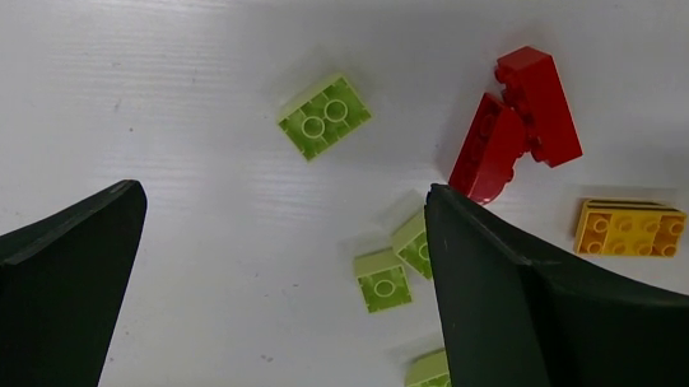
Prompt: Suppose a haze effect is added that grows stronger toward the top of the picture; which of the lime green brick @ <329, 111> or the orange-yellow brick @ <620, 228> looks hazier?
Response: The lime green brick.

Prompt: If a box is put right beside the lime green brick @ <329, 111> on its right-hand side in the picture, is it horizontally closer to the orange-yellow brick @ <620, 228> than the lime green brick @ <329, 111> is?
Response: Yes.

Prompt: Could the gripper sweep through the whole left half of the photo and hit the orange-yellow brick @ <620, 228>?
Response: No.

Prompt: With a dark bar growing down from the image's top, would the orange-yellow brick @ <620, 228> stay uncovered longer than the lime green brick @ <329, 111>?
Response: Yes.

